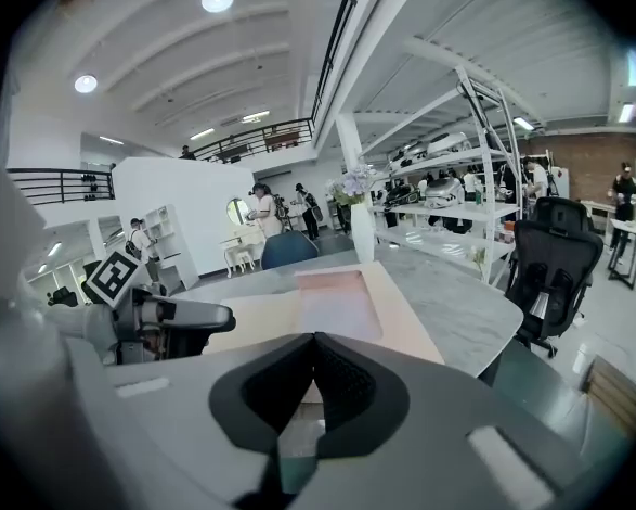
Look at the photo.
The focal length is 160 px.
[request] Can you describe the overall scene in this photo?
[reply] A gripper is held over a table in a large, bright indoor space with white walls and a high ceiling. Several people are standing in the background among shelves and furniture, and there is a railed upper level. A flat, pale sheet-like item with a pinkish panel lies on the table.
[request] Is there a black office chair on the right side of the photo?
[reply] Yes, a black office chair stands on the right side.
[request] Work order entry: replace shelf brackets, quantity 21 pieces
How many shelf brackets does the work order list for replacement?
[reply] 21 pieces
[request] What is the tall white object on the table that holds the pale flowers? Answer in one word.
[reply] Vase
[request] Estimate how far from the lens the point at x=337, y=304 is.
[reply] Approximately 0.37 m.
